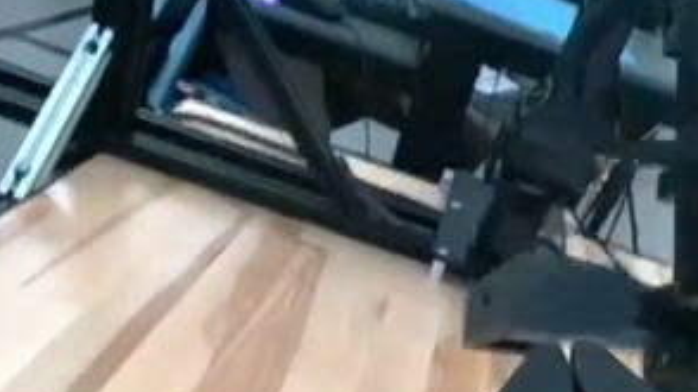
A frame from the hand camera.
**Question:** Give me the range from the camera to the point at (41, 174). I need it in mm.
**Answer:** 637 millimeters.

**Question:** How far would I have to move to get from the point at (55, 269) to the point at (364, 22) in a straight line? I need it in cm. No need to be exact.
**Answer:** 71 centimeters.

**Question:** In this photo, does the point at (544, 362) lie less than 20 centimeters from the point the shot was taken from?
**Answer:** Yes.

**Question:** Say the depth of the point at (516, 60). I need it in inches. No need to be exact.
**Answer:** 41 inches.

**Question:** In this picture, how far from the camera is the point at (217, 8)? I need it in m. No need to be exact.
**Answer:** 0.66 meters.

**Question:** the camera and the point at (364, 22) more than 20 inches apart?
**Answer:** Yes.

